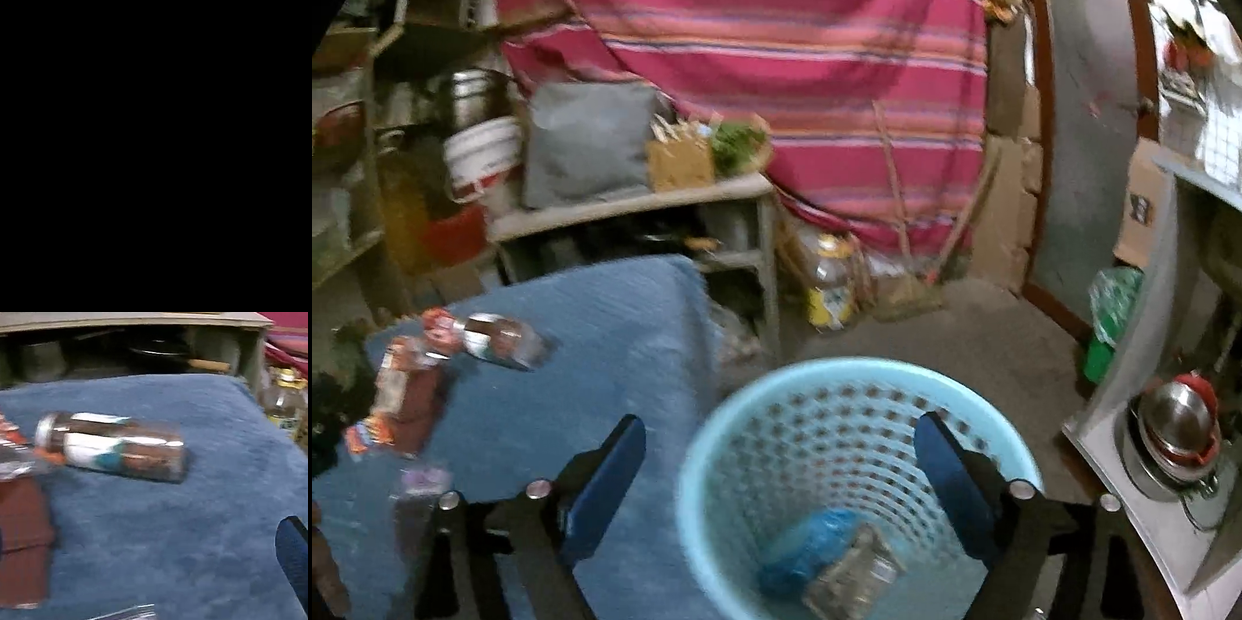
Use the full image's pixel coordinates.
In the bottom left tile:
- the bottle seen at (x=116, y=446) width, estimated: 59 mm
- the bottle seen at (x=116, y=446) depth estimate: 324 mm
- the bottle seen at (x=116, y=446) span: 160 mm
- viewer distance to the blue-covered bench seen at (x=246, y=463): 351 mm
